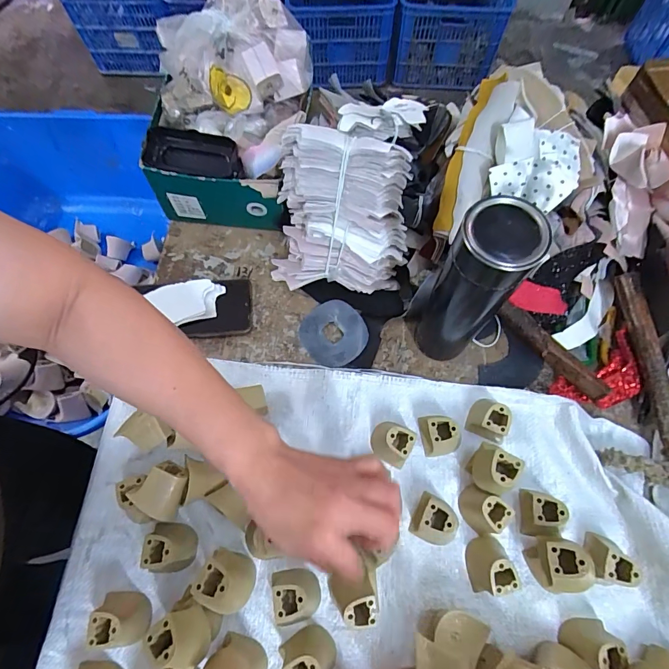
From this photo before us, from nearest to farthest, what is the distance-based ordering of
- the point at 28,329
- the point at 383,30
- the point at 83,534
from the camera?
1. the point at 28,329
2. the point at 83,534
3. the point at 383,30

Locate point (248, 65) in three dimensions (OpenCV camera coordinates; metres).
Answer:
(-0.104, -0.323, 0.469)

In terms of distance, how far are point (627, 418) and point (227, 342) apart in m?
0.483

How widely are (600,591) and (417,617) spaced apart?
184mm

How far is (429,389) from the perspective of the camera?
0.461 m

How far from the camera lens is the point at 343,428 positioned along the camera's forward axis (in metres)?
0.443

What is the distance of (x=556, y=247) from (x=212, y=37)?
491 mm

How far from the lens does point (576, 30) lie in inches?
79.75

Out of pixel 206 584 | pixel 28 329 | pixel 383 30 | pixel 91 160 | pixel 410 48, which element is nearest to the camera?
pixel 28 329

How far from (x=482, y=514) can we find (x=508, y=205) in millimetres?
292

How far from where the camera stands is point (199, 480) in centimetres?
38.4

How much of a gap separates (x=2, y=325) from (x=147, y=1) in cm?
175.0

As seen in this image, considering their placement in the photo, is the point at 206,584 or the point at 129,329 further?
the point at 206,584

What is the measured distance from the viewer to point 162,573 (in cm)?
38.8

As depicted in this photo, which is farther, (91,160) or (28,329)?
(91,160)

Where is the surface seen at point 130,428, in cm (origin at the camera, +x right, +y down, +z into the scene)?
(-19.7, 9.1, 37.7)

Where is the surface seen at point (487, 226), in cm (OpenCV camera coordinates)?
(11.1, -7.8, 28.3)

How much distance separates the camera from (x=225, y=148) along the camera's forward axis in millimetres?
480

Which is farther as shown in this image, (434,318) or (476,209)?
(434,318)

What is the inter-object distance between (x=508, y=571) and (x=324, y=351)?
0.289 metres

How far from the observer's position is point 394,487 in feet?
0.961

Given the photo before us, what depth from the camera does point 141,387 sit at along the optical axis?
0.917 ft

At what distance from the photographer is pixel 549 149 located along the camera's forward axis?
16.65 inches
